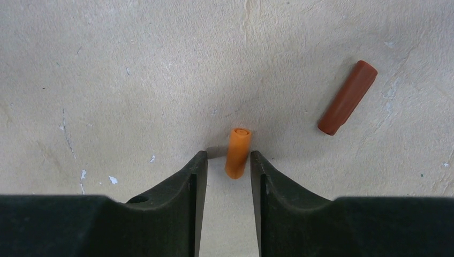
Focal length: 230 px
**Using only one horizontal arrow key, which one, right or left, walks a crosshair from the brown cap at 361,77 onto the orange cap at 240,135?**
Left.

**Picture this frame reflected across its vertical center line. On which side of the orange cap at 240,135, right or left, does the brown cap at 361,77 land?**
Left.

